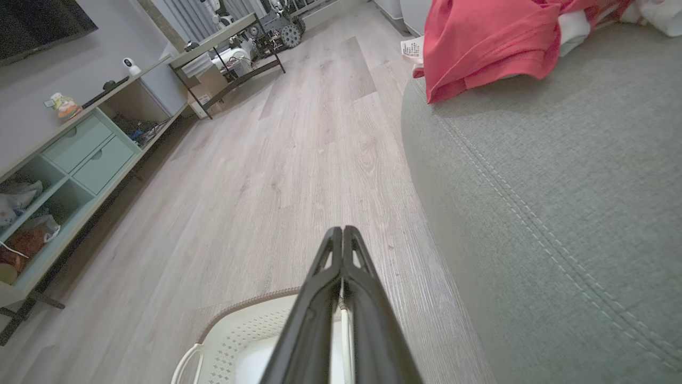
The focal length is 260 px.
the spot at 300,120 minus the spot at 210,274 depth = 587 mm.
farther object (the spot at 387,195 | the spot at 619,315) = The spot at 387,195.
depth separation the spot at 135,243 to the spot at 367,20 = 1199 mm.
